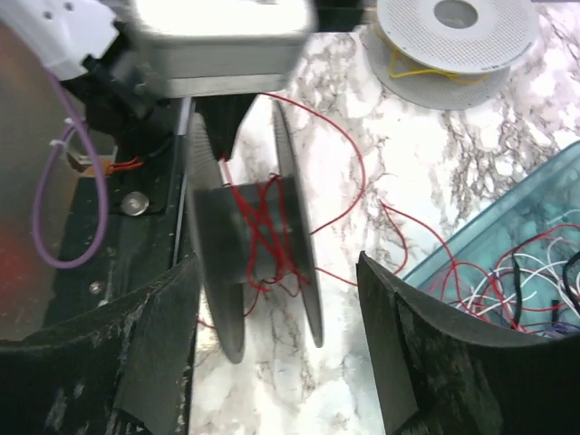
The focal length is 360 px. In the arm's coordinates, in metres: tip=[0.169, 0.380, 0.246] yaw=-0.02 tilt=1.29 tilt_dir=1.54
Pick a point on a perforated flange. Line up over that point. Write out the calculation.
Perforated flange: at (469, 36)
Going straight down, the gripper lands at: (282, 332)
Gap right in the image ≈ 0.227 m
Gap up in the image ≈ 0.332 m
Image right, in the arm's axes = (cos(yaw), sin(yaw)) = (cos(-0.02), sin(-0.02)) = (1.000, -0.020)
Image up, in the arm's axes = (-sin(yaw), cos(yaw)) = (0.020, 1.000)
Move = gap right × image right + gap up × image up = 0.227 × (1.000, -0.020) + 0.332 × (0.020, 1.000) = (0.234, 0.327) m
Target = tip + move = (0.169, 0.380) + (0.234, 0.327) = (0.403, 0.707) m
Length of the move = √(0.234² + 0.327²) = 0.402 m
Lined up before the move (within 0.02 m)? 0.402 ≥ 0.02, so no
